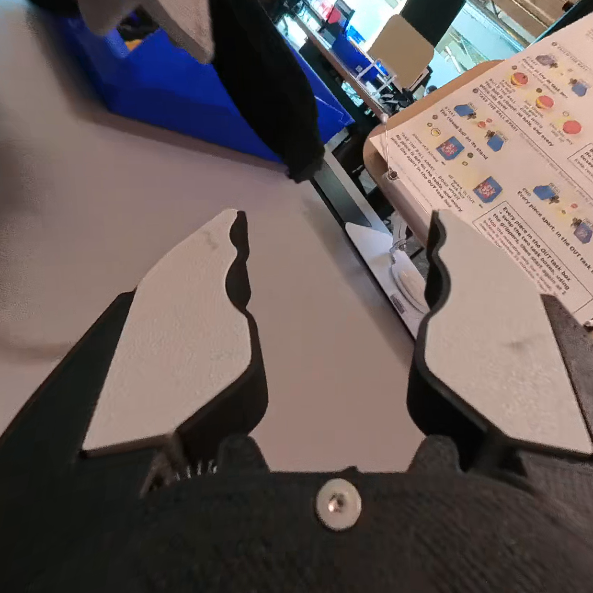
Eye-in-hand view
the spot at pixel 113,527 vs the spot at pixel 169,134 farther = The spot at pixel 169,134.
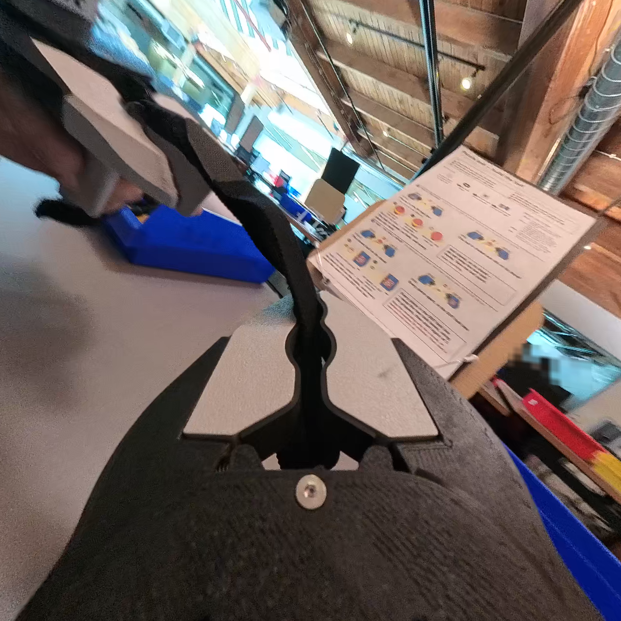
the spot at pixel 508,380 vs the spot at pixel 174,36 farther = The spot at pixel 174,36.
